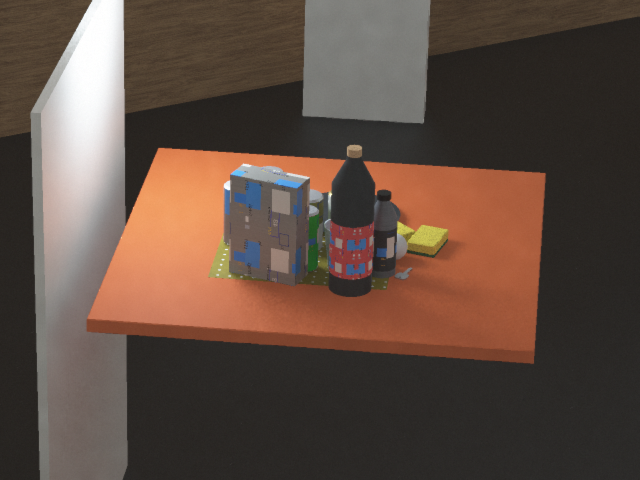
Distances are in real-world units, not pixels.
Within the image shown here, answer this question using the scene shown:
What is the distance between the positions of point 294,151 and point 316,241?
2.773 m

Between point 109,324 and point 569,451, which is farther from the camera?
point 569,451

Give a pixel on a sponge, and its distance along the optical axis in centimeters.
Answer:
(427,241), 532.6 centimeters

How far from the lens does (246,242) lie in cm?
518.4

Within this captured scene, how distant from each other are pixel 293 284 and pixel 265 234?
0.388 feet

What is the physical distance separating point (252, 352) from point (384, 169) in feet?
3.801

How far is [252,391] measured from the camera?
6547 mm

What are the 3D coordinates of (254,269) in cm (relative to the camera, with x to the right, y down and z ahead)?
(-13.5, 6.1, 520.2)

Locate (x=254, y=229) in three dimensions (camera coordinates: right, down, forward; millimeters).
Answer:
(-134, -21, 5164)

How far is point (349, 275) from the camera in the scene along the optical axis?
512.0 centimetres

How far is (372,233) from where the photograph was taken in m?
5.111

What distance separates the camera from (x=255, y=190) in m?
5.126

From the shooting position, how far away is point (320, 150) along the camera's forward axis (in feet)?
26.198

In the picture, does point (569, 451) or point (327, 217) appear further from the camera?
point (569, 451)

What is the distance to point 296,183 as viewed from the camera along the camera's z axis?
200.93 inches

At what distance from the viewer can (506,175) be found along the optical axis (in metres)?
5.716

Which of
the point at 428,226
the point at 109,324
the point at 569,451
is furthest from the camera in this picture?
the point at 569,451

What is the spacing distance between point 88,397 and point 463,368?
1.427m
